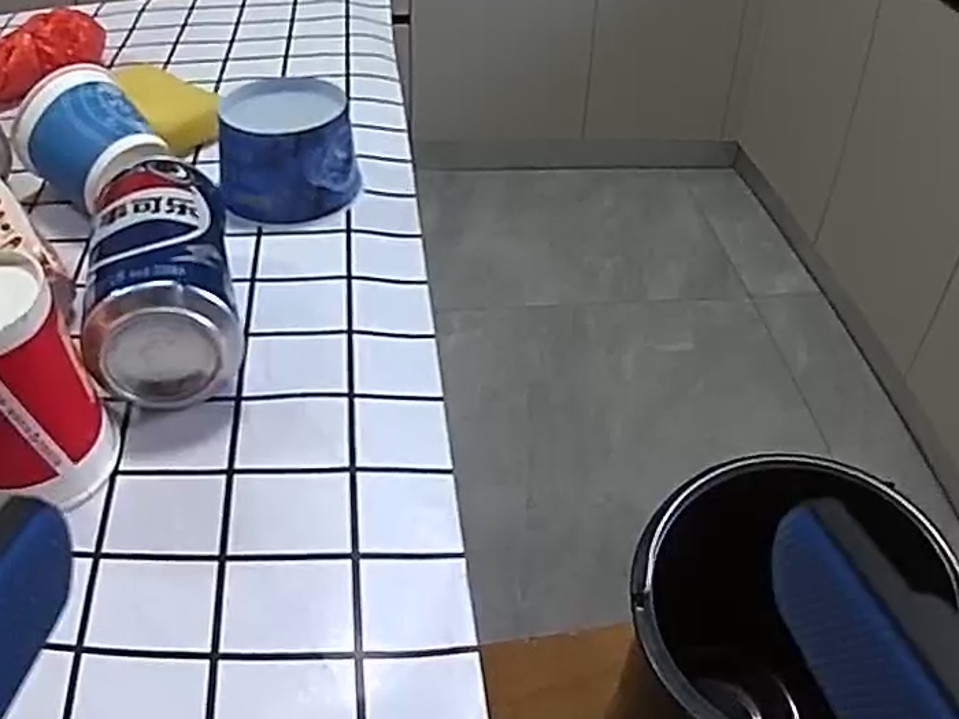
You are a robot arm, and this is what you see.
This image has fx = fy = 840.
Question: Tallying items from right to left across the image, does the blue cup @ (289,167) get tallied before the red paper cup @ (23,421)?
A: yes
B: no
Answer: A: yes

Question: If the aim is to nudge the red paper cup @ (23,421) so it ends up nearer the blue cup @ (289,167), should the gripper contact the red paper cup @ (23,421) on its right or left side from the camera's perspective?
A: left
B: right
Answer: A: left

Question: Counting pixel columns from the left edge, does the white-tiled island come before the middle column?
A: yes
B: no
Answer: A: yes

Question: Under the convention that brightness falls off with distance from the lens in a depth image, which object shows up more brightly, the white-tiled island or the blue cup @ (289,167)?
A: the blue cup
B: the white-tiled island
Answer: B: the white-tiled island

Question: Taking image rows numbered from the top, is the row of the white-tiled island minus the row of the red paper cup @ (23,421) positive or negative?
A: positive
B: negative
Answer: A: positive

